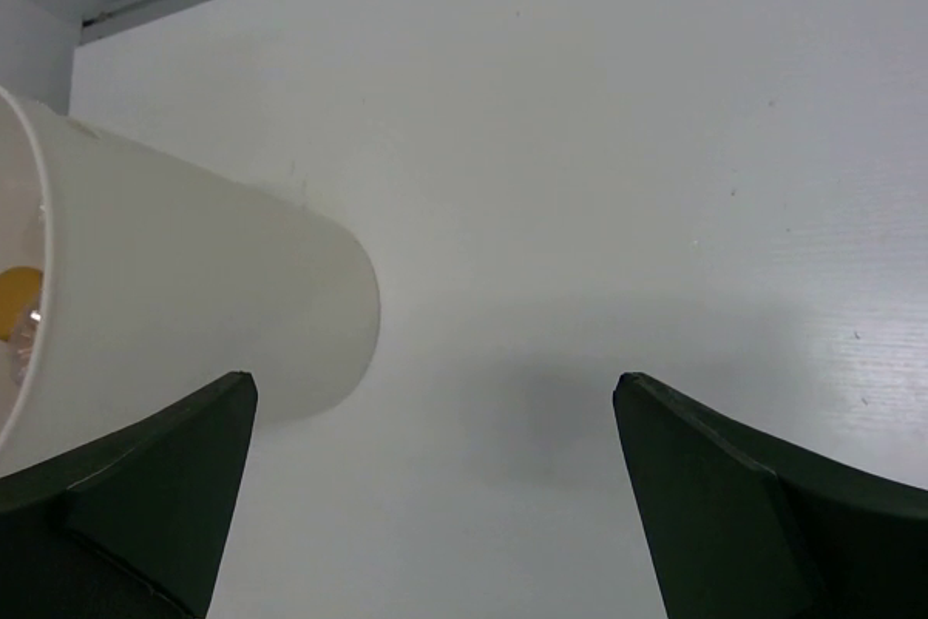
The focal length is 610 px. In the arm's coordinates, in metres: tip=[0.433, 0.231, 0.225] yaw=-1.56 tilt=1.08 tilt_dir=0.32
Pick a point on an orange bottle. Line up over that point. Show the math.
Orange bottle: pixel (11, 306)
Going straight down, the gripper lands at: (641, 382)
Offset right in the picture ~ -0.262 m
Offset up in the picture ~ 0.041 m
Picture right, in the arm's axes = (cos(yaw), sin(yaw)) = (cos(-1.56), sin(-1.56)) = (0.011, -1.000)
Picture up, in the arm's axes = (-sin(yaw), cos(yaw)) = (1.000, 0.011)
Move = offset right * picture right + offset up * picture up = -0.262 * (0.011, -1.000) + 0.041 * (1.000, 0.011) = (0.038, 0.262) m
New position = tip + move = (0.433, 0.231) + (0.038, 0.262) = (0.471, 0.493) m
Length of the move = sqrt(0.038**2 + 0.262**2) = 0.265 m
Already lined up (within 0.02 m)? 0.265 >= 0.02, so no
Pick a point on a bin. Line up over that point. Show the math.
Bin: pixel (172, 306)
Going straight down, the gripper lands at: (641, 382)
Offset right in the picture ~ -0.168 m
Offset up in the picture ~ 0.037 m
Picture right, in the arm's axes = (cos(yaw), sin(yaw)) = (cos(-1.56), sin(-1.56)) = (0.011, -1.000)
Picture up, in the arm's axes = (-sin(yaw), cos(yaw)) = (1.000, 0.011)
Move = offset right * picture right + offset up * picture up = -0.168 * (0.011, -1.000) + 0.037 * (1.000, 0.011) = (0.035, 0.168) m
New position = tip + move = (0.433, 0.231) + (0.035, 0.168) = (0.468, 0.399) m
Length of the move = sqrt(0.035**2 + 0.168**2) = 0.172 m
Already lined up (within 0.02 m)? 0.172 >= 0.02, so no
